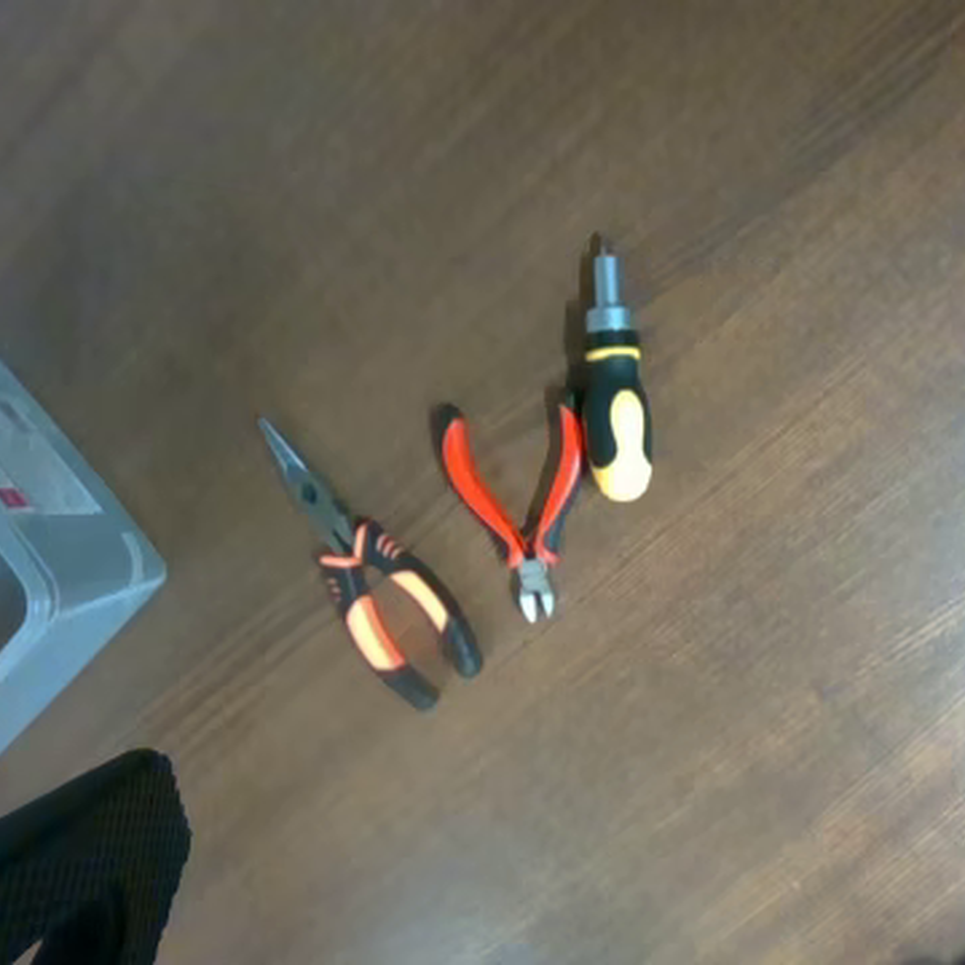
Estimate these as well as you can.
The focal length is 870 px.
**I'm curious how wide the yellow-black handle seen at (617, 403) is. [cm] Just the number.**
3.0

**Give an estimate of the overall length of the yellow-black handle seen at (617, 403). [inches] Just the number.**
2.9

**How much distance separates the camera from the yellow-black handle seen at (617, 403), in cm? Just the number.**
38.4

